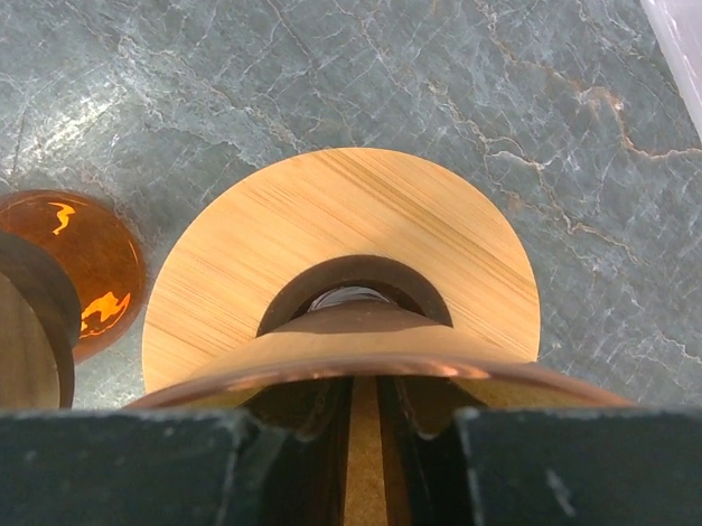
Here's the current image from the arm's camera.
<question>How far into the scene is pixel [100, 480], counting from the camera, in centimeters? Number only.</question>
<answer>3.2</answer>
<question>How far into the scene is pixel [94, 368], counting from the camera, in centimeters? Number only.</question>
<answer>27.3</answer>
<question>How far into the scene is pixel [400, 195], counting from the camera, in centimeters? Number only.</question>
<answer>14.0</answer>
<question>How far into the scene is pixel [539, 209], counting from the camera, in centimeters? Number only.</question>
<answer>30.4</answer>
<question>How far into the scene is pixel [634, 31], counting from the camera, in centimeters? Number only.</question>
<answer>29.2</answer>
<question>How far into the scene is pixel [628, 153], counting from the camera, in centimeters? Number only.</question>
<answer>30.8</answer>
